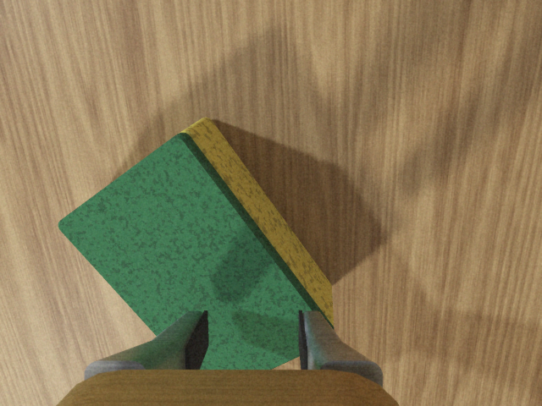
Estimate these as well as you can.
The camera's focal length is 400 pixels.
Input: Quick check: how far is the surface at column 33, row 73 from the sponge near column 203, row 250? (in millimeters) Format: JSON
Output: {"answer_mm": 99}
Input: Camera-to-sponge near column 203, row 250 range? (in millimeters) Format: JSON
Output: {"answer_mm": 138}
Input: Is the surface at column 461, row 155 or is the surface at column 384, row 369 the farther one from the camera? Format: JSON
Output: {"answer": "surface at column 384, row 369"}
